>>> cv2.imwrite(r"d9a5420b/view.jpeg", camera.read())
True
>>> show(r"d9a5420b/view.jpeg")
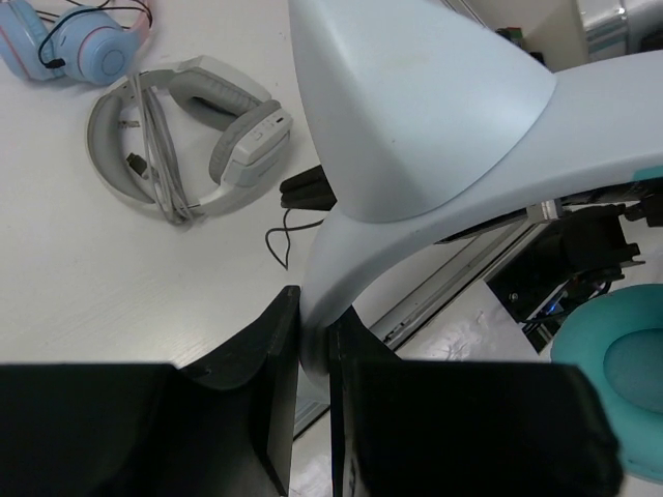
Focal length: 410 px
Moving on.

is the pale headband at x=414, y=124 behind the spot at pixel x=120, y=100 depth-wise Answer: Nope
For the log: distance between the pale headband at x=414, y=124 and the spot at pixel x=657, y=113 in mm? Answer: Around 38 millimetres
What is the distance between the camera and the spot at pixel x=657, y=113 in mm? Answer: Around 65 millimetres
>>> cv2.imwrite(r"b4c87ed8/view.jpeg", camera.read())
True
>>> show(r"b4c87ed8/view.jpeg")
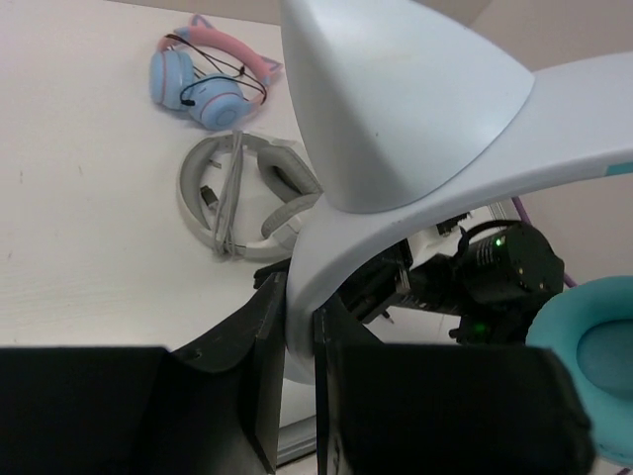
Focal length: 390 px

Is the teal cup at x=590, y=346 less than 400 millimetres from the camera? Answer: Yep
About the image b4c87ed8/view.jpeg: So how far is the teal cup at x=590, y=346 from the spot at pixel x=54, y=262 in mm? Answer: Around 516 millimetres
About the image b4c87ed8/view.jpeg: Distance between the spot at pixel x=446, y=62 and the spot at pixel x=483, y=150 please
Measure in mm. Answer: Around 18 millimetres
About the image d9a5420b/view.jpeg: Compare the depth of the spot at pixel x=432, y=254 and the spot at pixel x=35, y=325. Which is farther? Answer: The spot at pixel x=432, y=254
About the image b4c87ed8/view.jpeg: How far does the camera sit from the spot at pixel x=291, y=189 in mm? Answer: Around 584 millimetres
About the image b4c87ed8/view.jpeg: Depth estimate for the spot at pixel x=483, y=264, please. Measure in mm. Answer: Around 307 millimetres
